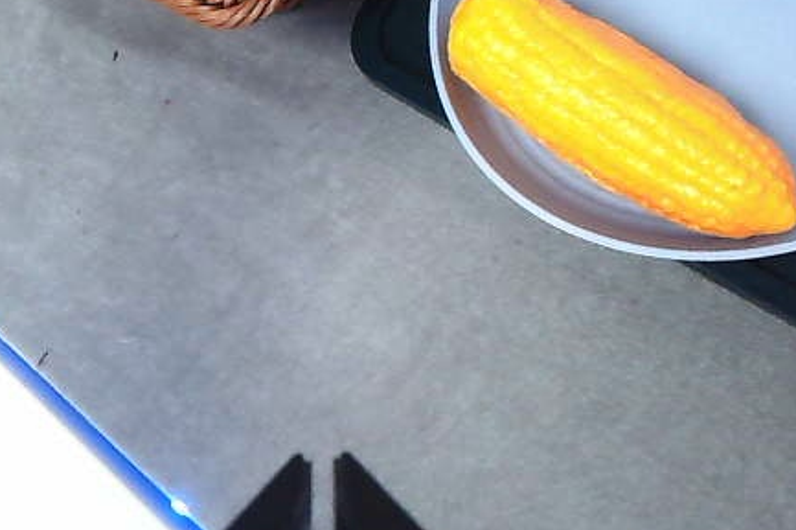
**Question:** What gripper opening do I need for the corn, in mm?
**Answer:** 44mm, roughly.

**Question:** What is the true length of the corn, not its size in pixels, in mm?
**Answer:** That's around 135mm.

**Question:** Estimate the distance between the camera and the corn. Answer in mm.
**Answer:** Somewhere near 278mm.

